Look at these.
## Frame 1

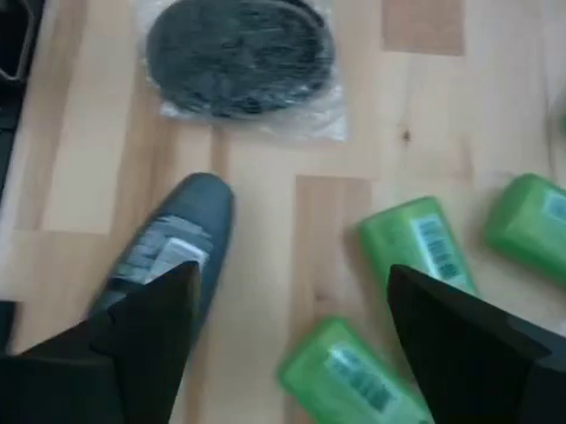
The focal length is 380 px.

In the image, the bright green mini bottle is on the right.
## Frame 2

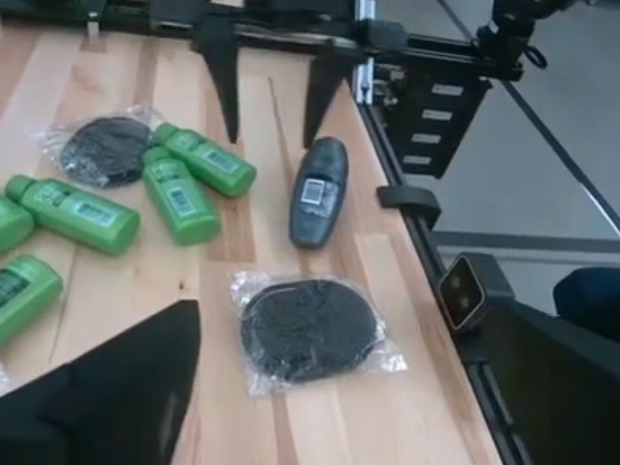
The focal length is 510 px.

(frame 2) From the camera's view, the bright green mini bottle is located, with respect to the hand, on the left.
